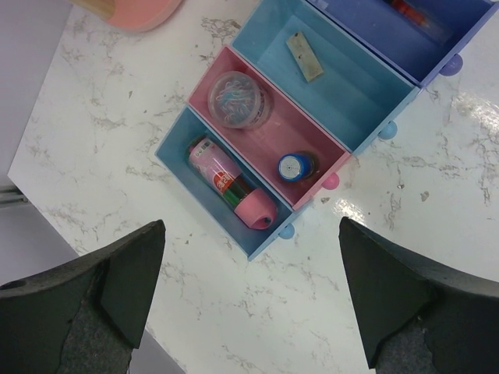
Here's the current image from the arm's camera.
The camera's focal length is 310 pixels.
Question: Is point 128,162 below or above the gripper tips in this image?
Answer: above

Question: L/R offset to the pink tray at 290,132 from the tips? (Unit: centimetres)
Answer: 4.5 right

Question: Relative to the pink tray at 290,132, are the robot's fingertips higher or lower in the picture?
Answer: lower

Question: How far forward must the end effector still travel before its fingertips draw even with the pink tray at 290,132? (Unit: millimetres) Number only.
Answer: 201

